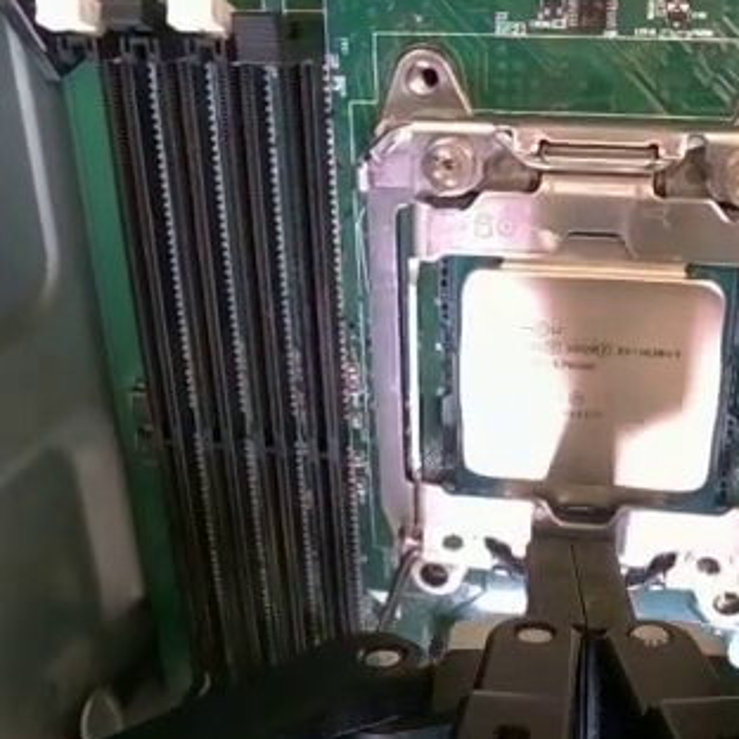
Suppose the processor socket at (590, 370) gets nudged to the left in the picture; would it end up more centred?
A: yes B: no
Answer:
A
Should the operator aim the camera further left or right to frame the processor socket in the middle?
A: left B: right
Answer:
B
